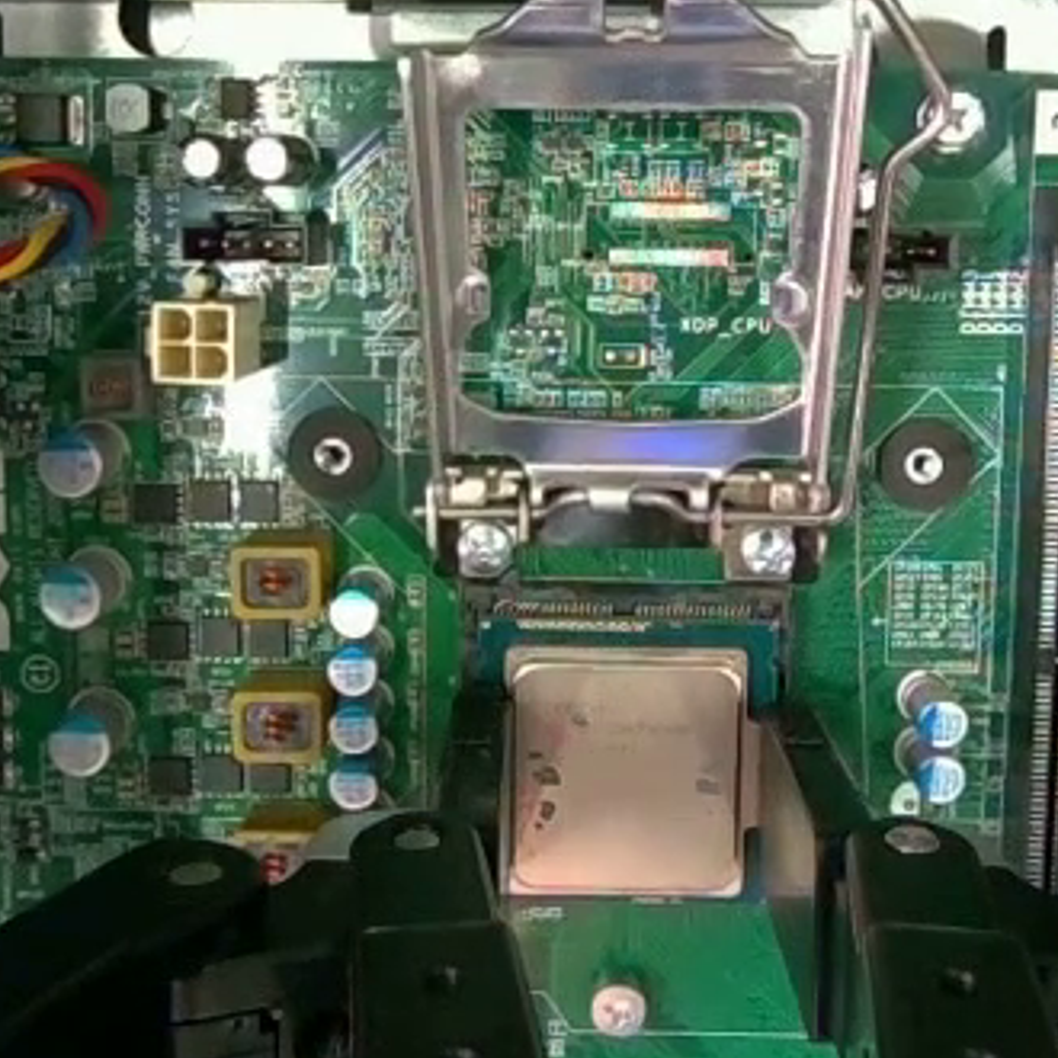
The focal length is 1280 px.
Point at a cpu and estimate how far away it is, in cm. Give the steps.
Pixel: (623, 777)
Opposite edges: (628, 895), (632, 649)
Size in pixels = sqrt((632 - 628)^2 + (895 - 649)^2) = 246 px
Real size ≈ 3.1 cm
Depth = focal length * real size / size in pixels = 1280 * 3.1 / 246 = 16.1 cm
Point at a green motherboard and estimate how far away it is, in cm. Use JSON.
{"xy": [979, 511], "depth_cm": 16.1}
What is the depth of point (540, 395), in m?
0.161
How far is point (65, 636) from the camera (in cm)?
16.4
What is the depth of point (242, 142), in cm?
15.1
